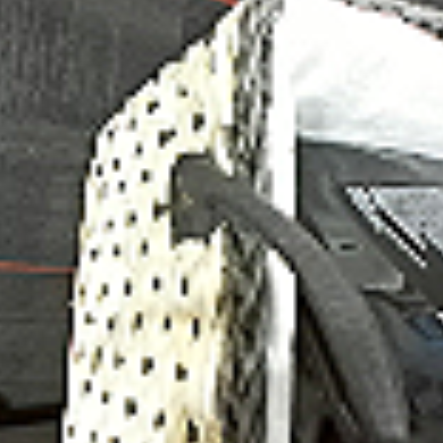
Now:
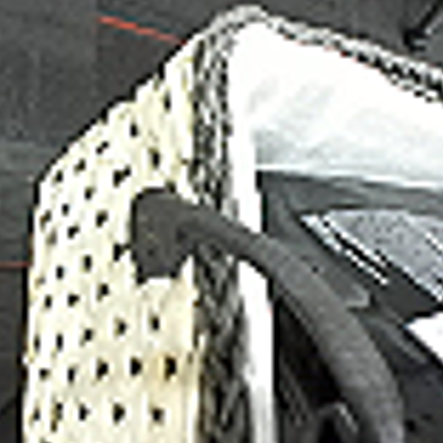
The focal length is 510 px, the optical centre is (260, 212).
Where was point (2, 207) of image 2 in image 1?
[71, 205]
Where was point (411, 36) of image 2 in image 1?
out of view
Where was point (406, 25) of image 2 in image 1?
out of view
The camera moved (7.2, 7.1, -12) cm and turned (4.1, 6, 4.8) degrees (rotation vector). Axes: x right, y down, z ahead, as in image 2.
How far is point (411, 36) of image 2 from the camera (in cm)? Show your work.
In image 1: out of view, so can't triangulate
Estimated depth ≈ 139.9 cm
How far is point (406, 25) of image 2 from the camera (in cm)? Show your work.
In image 1: out of view, so can't triangulate
Estimated depth ≈ 145.2 cm
